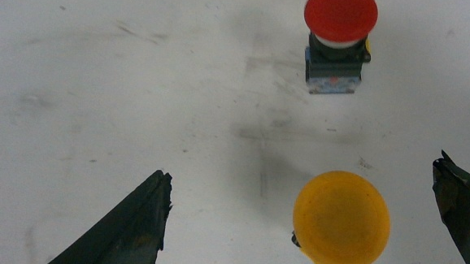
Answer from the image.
If we cropped this photo down to only its left half, would the red button at pixel (x=339, y=34) still be in it?
Answer: no
Of right or left, which half of the picture lacks the yellow cap at pixel (x=341, y=221)?
Answer: left
